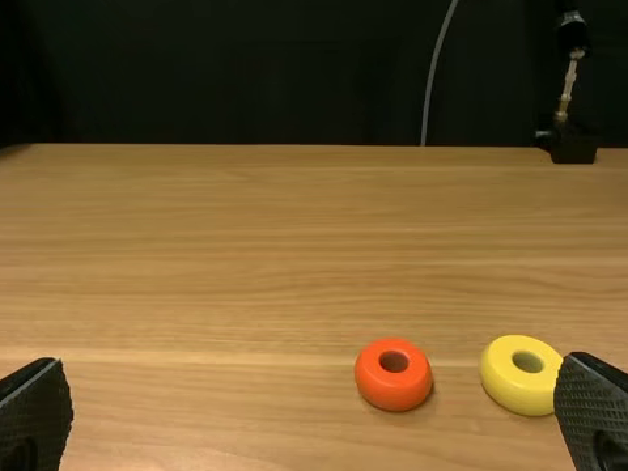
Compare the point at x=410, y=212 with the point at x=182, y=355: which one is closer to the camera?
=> point at x=182, y=355
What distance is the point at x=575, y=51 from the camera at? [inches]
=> 21.9
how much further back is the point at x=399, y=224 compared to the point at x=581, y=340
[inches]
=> 4.9
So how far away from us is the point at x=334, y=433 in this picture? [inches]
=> 10.9
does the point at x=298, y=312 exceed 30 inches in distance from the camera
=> no
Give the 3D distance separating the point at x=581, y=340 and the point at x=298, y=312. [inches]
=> 7.3
